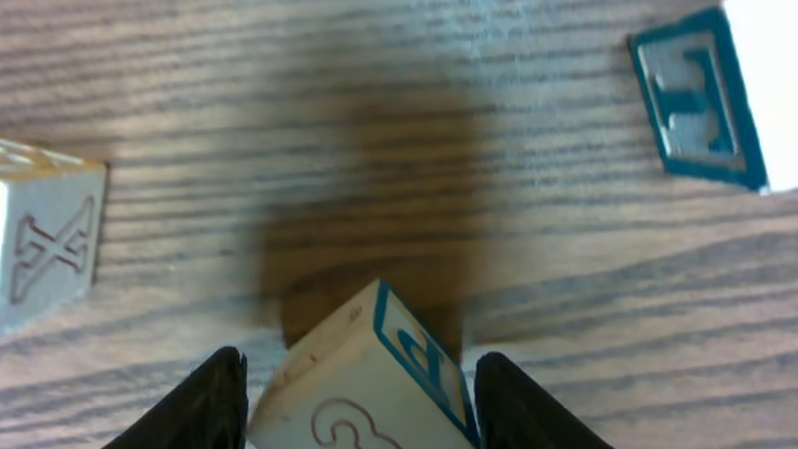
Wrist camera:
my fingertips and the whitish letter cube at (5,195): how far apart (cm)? 7.3 cm
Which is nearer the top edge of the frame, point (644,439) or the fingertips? the fingertips
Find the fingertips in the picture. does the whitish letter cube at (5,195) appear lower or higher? higher
